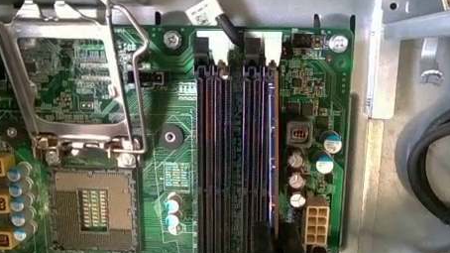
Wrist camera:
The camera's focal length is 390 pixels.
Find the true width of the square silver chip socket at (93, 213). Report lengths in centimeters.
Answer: 4.1 cm
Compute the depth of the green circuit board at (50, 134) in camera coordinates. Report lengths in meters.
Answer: 0.178 m
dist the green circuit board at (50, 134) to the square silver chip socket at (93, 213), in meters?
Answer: 0.043 m
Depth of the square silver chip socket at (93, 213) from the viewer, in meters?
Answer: 0.188 m
